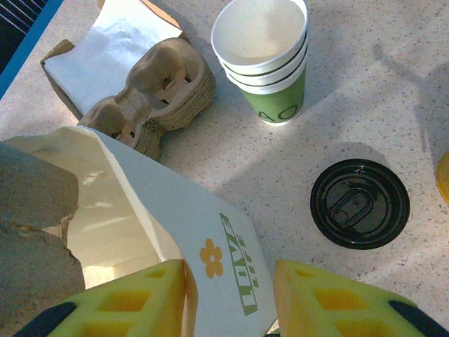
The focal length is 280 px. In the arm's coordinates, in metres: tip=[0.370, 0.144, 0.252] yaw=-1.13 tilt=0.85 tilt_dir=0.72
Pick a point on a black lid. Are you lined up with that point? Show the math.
Black lid: pixel (360, 203)
Where the gripper would land, going straight down: (292, 272)
Error right in the picture ~ 0.078 m
Error up in the picture ~ 0.066 m
Picture right, in the arm's axes = (cos(yaw), sin(yaw)) = (cos(-1.13), sin(-1.13)) = (0.427, -0.904)
Picture up, in the arm's axes = (-sin(yaw), cos(yaw)) = (0.904, 0.427)
Move = error right * picture right + error up * picture up = 0.078 * (0.427, -0.904) + 0.066 * (0.904, 0.427) = (0.093, -0.042) m
Target = tip + move = (0.370, 0.144) + (0.093, -0.042) = (0.463, 0.102) m
Distance to move = sqrt(0.093**2 + (-0.042)**2) = 0.102 m
Lined up (within 0.02 m)? 0.102 >= 0.02, so no
